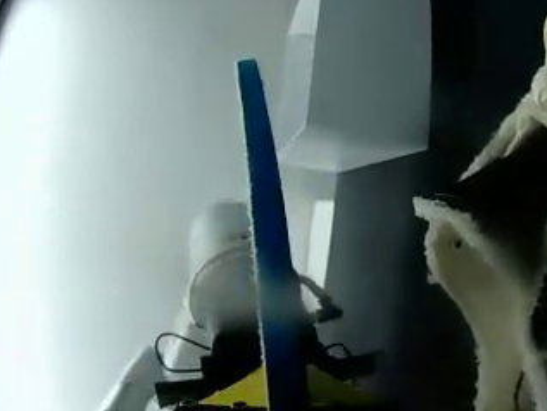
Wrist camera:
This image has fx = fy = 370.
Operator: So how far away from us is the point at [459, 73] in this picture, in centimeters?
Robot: 31.8 centimeters.
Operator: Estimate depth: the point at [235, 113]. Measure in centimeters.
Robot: 158.3 centimeters.
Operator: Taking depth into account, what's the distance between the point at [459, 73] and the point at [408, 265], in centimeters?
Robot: 22.2 centimeters.
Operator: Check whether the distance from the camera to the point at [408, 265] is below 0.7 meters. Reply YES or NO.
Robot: YES.
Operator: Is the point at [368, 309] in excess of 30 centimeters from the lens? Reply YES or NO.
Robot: YES.
